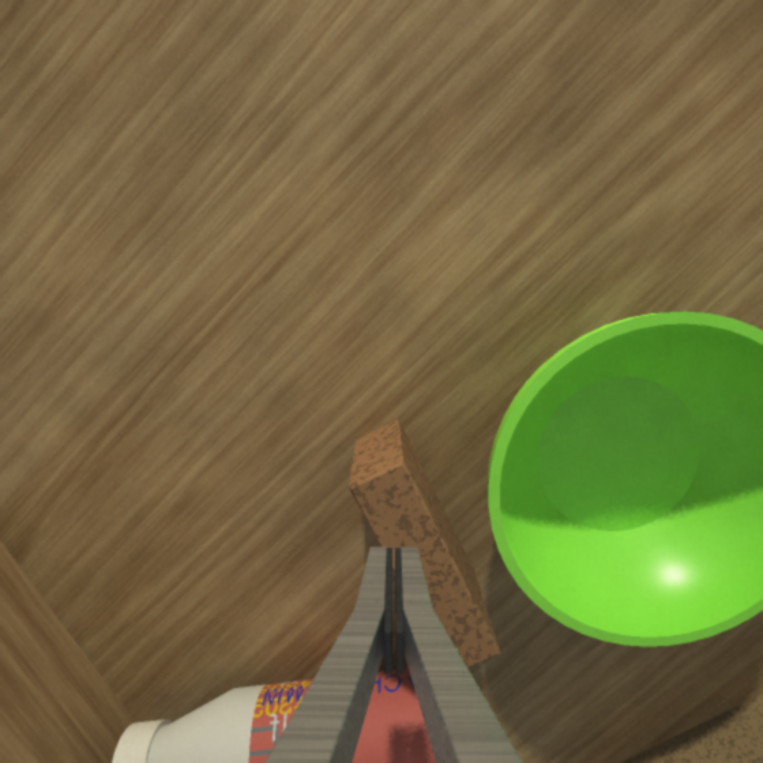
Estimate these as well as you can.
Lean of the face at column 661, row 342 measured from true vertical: 37°
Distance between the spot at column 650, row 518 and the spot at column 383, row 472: 0.122 metres
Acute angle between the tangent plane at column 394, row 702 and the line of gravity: 17°
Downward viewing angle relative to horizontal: 80°
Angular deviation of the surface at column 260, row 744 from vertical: 39°
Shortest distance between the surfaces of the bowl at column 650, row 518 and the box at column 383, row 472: 0.014 metres
